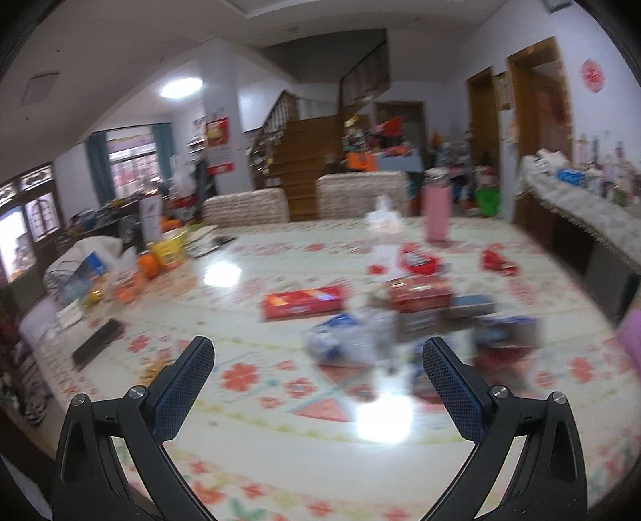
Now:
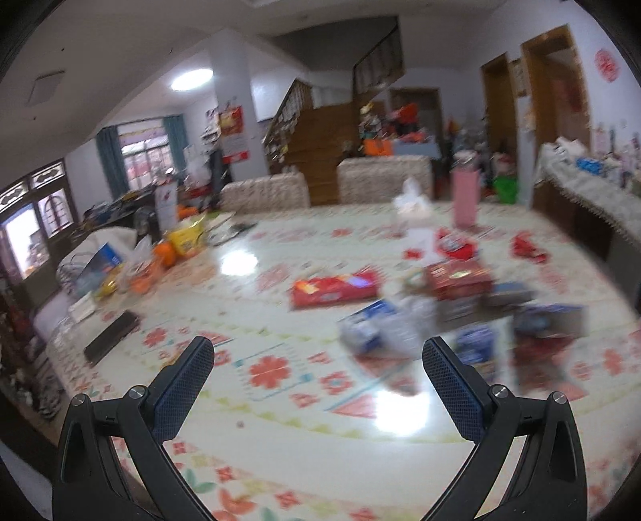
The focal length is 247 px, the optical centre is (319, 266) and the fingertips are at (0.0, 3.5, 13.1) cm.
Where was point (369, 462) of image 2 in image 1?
[326, 459]
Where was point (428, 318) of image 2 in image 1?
[388, 330]
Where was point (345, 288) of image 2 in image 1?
[312, 301]
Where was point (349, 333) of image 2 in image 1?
[312, 343]
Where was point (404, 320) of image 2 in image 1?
[364, 331]
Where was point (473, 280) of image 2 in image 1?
[432, 294]
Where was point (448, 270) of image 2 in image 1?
[409, 285]
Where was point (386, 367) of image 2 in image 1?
[346, 374]
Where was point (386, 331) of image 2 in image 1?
[346, 342]
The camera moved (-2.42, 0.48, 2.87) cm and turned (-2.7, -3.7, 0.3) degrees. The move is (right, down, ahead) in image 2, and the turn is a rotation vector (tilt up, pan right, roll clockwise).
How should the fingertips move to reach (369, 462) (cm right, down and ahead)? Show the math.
In image 1: (326, 459)
Lens distortion: too large to triangulate
Depth by eye ≈ 16.8 cm
Right of the camera ≈ 4.6 cm
Down from the camera ≈ 17.7 cm
From the fingertips = (right, down, depth) - fingertips = (4.6, 17.7, 16.8) - (0.0, 3.5, 13.1) = (4.6, 14.2, 3.7) cm
Would closing now pinch that exact spot? no
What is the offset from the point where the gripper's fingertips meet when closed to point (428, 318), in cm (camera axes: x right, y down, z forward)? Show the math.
In image 1: (388, 330)
Lens distortion: too large to triangulate
Depth by eye ≈ 28.2 cm
Right of the camera ≈ 13.7 cm
Down from the camera ≈ 6.5 cm
From the fingertips = (right, down, depth) - fingertips = (13.7, 6.5, 28.2) - (0.0, 3.5, 13.1) = (13.7, 3.0, 15.1) cm
Would closing now pinch that exact spot? no
